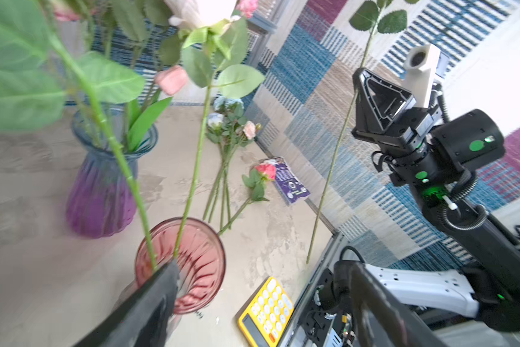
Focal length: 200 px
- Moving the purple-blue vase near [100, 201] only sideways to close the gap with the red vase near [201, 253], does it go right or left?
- right
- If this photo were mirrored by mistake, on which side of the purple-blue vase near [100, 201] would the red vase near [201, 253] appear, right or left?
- left
